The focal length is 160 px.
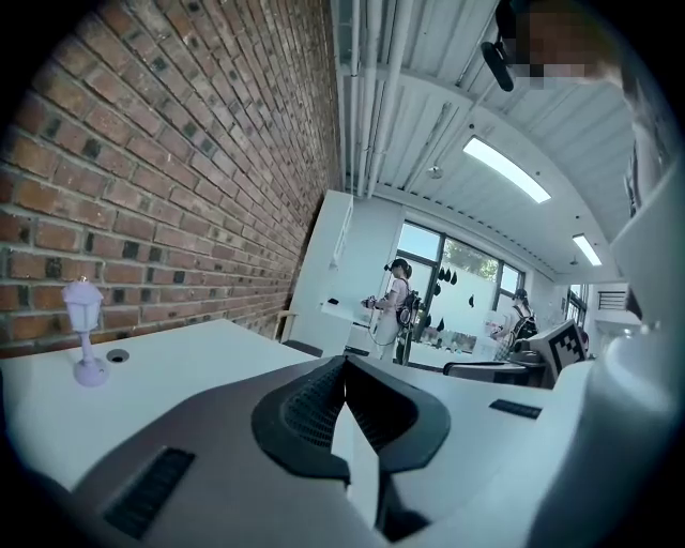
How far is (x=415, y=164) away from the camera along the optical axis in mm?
1933

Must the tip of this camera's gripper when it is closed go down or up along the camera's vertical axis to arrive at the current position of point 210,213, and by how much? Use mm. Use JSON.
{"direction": "up", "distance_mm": 265}

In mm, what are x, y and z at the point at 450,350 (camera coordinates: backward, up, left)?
(-2759, -1569, -2205)

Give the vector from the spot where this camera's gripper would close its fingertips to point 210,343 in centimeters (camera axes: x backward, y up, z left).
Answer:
(-30.3, -17.1, 43.6)

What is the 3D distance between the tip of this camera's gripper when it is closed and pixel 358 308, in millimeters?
2508

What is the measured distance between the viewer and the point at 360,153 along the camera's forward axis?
163.5 centimetres

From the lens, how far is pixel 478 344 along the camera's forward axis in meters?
2.71

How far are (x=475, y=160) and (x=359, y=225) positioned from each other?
194.9cm

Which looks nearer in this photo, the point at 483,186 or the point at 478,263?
the point at 483,186

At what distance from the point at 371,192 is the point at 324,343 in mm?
2245

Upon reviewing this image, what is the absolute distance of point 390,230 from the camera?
266.3 cm

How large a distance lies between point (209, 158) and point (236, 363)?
634mm

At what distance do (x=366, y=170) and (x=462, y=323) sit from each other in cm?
338.9

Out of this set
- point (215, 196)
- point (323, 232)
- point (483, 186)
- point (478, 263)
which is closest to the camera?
point (215, 196)

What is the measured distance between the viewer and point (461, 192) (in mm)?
2066

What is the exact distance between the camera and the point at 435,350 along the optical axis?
2.74 meters

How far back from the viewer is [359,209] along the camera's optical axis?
8.751ft

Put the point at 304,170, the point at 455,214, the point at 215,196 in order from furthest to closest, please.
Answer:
the point at 455,214, the point at 304,170, the point at 215,196

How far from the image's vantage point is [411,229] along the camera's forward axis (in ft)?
9.45

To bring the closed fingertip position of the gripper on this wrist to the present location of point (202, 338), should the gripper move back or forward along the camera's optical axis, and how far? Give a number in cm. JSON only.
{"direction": "forward", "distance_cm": 30.3}

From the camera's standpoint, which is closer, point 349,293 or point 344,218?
point 344,218

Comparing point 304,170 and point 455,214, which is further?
point 455,214

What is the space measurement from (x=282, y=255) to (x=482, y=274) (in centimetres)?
387.6

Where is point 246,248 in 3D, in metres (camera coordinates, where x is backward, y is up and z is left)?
(-0.718, 0.124, 0.469)

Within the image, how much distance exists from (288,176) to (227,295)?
75.7 cm

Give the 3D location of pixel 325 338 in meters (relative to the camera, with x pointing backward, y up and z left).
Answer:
(-1.408, -0.593, 0.150)

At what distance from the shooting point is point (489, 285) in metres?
2.83
